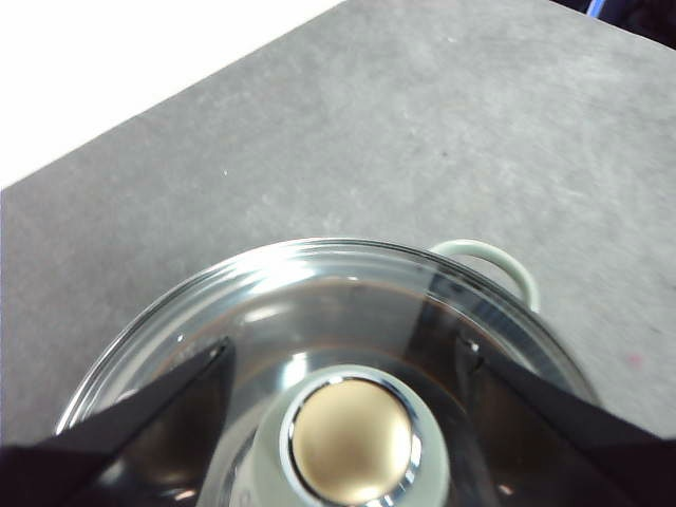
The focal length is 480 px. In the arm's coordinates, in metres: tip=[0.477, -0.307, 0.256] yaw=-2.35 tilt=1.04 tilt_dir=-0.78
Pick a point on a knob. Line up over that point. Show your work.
Knob: at (351, 437)
Going straight down, the gripper lands at: (346, 404)
Gap right in the picture ≈ 0.001 m
Gap up in the picture ≈ -0.011 m
Picture right, in the arm's axes = (cos(yaw), sin(yaw)) = (cos(-2.35), sin(-2.35)) = (-0.703, -0.711)
Picture up, in the arm's axes = (-sin(yaw), cos(yaw)) = (0.711, -0.703)
Move = gap right × picture right + gap up × picture up = 0.001 × (-0.703, -0.711) + (-0.011) × (0.711, -0.703) = (-0.009, 0.007) m
Target = tip + move = (0.477, -0.307) + (-0.009, 0.007) = (0.468, -0.300) m
Length of the move = √((-0.009)² + 0.007²) = 0.011 m
Lined up before moving (within 0.02 m)? 0.011 < 0.02, so yes
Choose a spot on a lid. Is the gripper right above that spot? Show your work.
Lid: at (316, 306)
Going straight down, the gripper lands at: (346, 404)
Gap right in the picture ≈ -0.016 m
Gap up in the picture ≈ 0.082 m
Picture right, in the arm's axes = (cos(yaw), sin(yaw)) = (cos(-2.35), sin(-2.35)) = (-0.703, -0.711)
Picture up, in the arm's axes = (-sin(yaw), cos(yaw)) = (0.711, -0.703)
Move = gap right × picture right + gap up × picture up = -0.016 × (-0.703, -0.711) + 0.082 × (0.711, -0.703) = (0.070, -0.046) m
Target = tip + move = (0.477, -0.307) + (0.070, -0.046) = (0.547, -0.353) m
Length of the move = √(0.070² + (-0.046)²) = 0.084 m
Lined up (within 0.02 m)? 0.084 ≥ 0.02, so no
